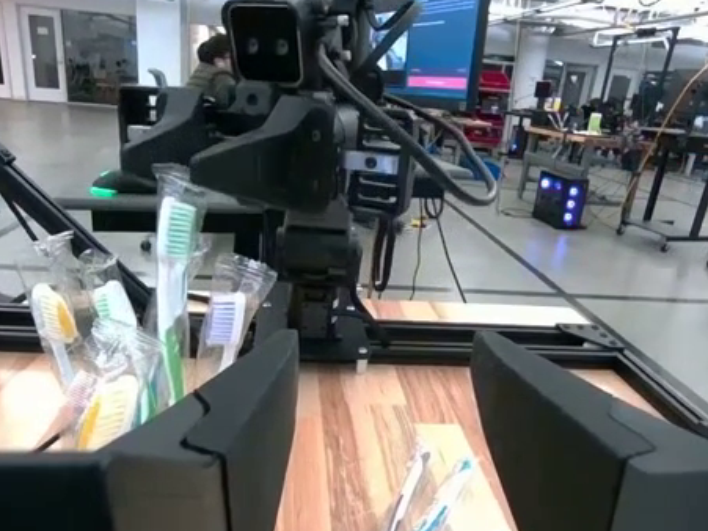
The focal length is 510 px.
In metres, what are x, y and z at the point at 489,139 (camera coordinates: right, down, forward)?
(1.350, -1.268, 5.148)

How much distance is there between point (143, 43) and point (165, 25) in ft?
0.84

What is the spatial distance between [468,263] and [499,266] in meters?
0.22

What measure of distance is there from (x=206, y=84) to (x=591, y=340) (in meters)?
0.56

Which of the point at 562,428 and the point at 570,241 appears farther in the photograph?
the point at 570,241

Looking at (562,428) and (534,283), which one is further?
(534,283)

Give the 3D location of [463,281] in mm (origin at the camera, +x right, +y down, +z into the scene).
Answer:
(704, 106, 3308)

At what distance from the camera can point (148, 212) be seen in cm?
86.9

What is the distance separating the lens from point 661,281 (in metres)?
3.67

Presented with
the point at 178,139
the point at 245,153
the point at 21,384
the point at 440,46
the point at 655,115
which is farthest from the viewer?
the point at 655,115

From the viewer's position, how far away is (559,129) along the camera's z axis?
15.746 ft

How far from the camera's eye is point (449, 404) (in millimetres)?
519

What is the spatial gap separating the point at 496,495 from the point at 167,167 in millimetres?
347

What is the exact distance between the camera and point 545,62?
16.062ft

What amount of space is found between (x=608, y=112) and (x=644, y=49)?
63.9 cm

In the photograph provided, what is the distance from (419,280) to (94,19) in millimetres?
3763

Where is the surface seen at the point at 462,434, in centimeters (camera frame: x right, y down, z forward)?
(10.0, 15.6, 47.4)

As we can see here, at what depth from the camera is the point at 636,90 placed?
4.66 metres

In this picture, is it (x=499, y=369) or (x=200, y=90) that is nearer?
(x=499, y=369)

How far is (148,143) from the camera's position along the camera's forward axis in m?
0.23

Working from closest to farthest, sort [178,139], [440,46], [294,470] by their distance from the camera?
[178,139] → [294,470] → [440,46]

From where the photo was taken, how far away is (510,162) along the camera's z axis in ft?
17.76

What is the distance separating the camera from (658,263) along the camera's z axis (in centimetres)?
410.5
